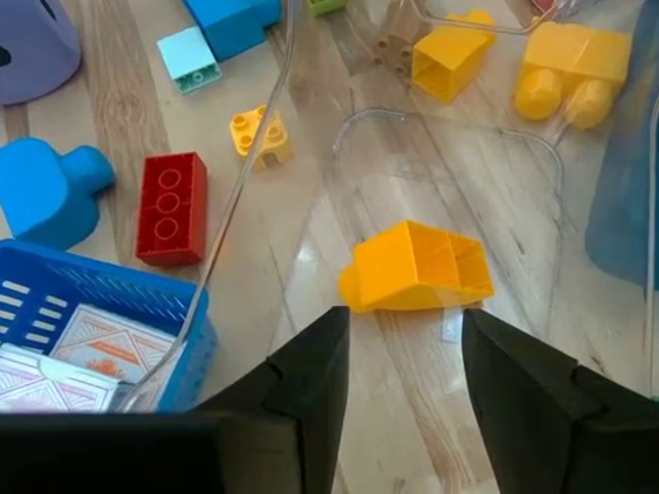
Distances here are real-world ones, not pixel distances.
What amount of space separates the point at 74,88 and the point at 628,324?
0.397 metres

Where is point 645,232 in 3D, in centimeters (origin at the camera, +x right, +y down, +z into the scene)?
(15.2, -0.7, 20.1)

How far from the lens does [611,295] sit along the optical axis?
9.32 inches

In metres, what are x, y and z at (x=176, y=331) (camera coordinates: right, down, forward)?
(-0.081, 0.045, 0.245)

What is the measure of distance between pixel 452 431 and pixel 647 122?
0.184 metres

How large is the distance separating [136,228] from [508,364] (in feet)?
0.864

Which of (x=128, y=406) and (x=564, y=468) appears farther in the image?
(x=128, y=406)

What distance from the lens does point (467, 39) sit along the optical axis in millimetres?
277

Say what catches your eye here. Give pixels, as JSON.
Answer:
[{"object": "clear plastic container", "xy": [475, 180]}]

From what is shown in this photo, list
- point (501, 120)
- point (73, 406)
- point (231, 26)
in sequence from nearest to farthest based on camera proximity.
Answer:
point (73, 406) < point (501, 120) < point (231, 26)

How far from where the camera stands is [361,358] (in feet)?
0.791

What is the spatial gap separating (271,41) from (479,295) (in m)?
0.242

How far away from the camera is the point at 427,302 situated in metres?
0.223

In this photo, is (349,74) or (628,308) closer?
(628,308)

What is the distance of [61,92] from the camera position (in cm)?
33.9

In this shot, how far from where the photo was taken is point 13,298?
23.5cm

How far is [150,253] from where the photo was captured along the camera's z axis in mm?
254

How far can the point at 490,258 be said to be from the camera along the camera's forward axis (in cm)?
25.3
